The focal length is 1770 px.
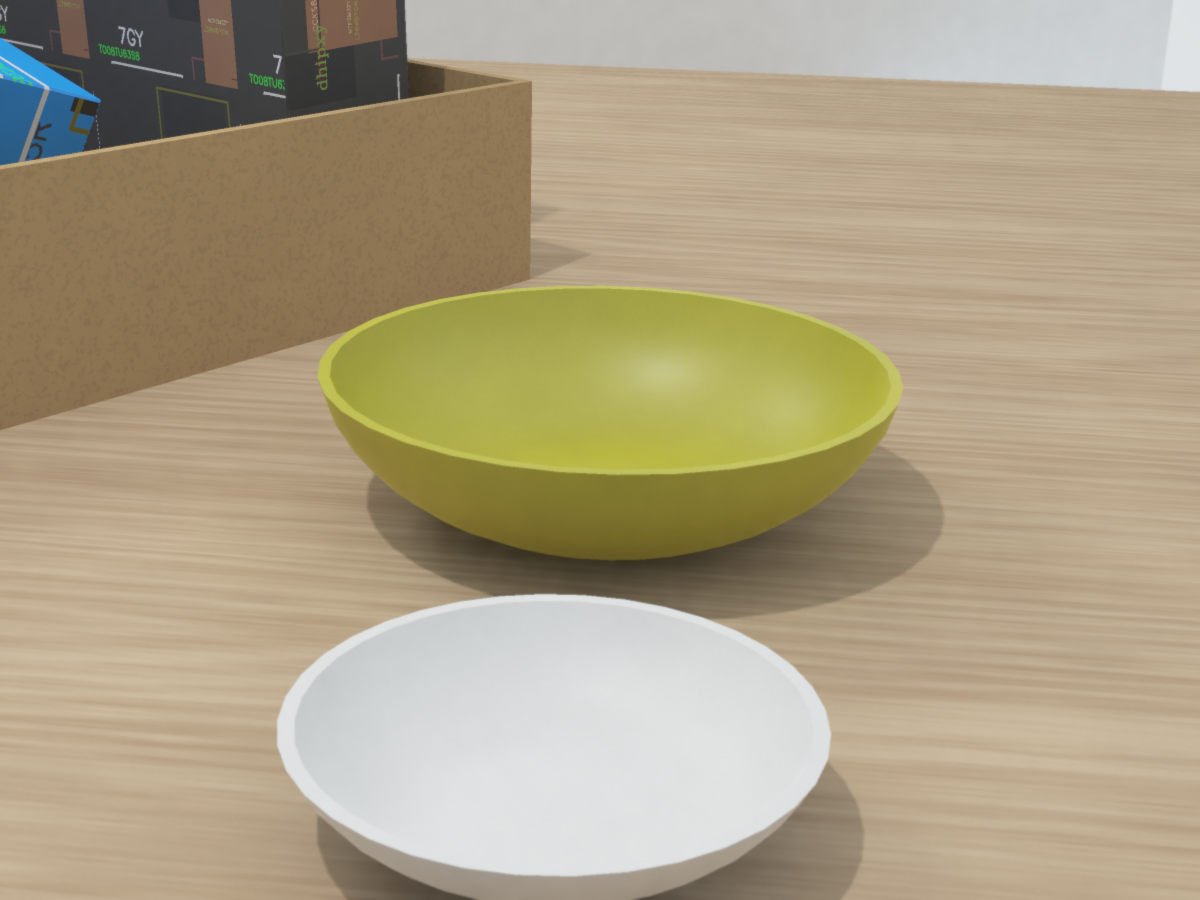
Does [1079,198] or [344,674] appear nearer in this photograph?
[344,674]

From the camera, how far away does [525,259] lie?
2.191 ft

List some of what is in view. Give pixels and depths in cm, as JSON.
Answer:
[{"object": "bowl", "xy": [609, 413], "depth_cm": 51.1}]

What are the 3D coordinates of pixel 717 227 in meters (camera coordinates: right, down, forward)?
(0.050, -0.095, 0.755)

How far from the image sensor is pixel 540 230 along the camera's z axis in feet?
2.438

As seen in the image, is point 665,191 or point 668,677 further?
point 665,191

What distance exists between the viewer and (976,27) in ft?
16.990

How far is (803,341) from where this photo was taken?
0.498 meters

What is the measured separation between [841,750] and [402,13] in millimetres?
374

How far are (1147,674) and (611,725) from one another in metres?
0.124

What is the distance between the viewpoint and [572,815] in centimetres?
32.4

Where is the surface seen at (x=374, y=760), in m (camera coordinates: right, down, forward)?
(-0.043, 0.059, 0.333)

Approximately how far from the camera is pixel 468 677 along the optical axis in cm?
35.8

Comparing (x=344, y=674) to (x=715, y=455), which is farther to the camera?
(x=715, y=455)

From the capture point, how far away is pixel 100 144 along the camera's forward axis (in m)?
0.686

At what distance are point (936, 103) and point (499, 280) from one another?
479 millimetres

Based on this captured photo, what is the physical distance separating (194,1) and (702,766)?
1.287 feet

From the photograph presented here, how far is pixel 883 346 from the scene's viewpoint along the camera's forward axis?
60.5cm
